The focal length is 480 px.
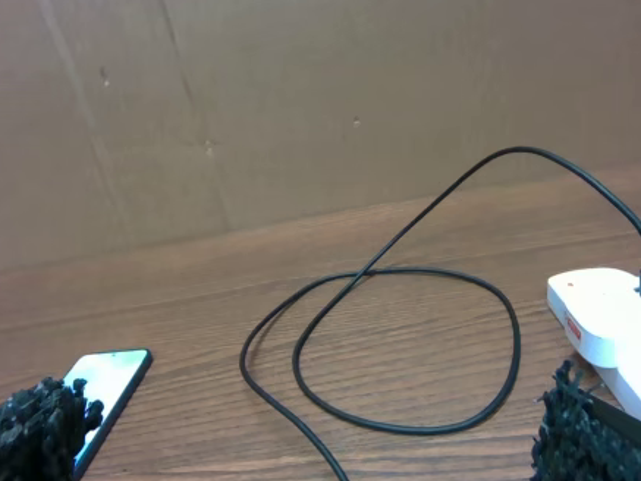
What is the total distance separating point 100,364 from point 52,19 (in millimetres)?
409

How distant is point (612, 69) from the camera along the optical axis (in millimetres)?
547

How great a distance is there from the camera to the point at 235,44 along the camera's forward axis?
55.4cm

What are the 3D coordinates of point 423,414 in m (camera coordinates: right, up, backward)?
(0.068, -0.115, -0.317)

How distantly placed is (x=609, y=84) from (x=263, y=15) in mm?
413

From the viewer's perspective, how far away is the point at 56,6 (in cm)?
54.3

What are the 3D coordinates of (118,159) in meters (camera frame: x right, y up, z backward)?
(-0.267, 0.108, -0.623)

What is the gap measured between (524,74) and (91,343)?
1.844ft

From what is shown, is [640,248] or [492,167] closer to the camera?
[640,248]

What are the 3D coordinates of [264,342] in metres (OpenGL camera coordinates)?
(-0.049, -0.090, -0.422)

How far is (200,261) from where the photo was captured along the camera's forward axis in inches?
23.29

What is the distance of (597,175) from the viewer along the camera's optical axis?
575mm

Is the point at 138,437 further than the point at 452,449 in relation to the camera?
Yes

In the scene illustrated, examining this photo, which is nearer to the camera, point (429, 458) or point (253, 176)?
point (429, 458)

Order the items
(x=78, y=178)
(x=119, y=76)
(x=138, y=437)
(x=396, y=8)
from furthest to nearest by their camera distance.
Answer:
(x=78, y=178) > (x=119, y=76) > (x=396, y=8) > (x=138, y=437)

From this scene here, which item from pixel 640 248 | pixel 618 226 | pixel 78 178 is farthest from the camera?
pixel 78 178

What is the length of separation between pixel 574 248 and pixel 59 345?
20.50 inches

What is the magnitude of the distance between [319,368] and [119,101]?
1.407 ft

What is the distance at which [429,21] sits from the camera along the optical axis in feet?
1.750

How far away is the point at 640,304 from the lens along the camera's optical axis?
0.926 feet

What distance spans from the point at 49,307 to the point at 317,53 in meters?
0.440

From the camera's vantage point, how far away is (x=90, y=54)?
56.6cm

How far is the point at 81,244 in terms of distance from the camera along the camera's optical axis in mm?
682
